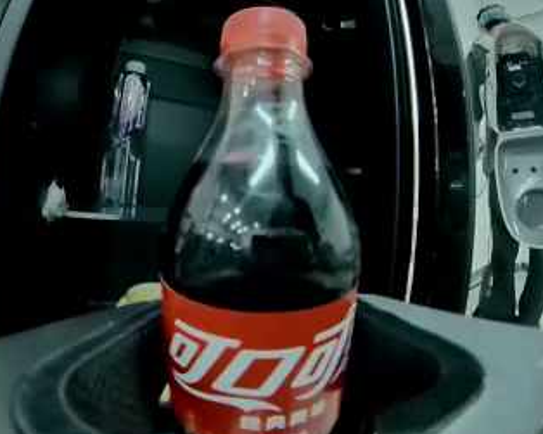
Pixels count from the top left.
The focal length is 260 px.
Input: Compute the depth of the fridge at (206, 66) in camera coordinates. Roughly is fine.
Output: 0.43 meters
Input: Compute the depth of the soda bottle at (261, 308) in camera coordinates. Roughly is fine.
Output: 0.06 meters
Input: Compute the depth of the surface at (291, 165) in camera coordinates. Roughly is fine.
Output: 0.07 meters
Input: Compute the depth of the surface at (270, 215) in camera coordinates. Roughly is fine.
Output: 0.06 meters
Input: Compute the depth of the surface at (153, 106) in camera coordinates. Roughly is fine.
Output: 0.40 meters
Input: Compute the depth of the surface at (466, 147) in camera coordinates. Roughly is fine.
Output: 0.21 meters
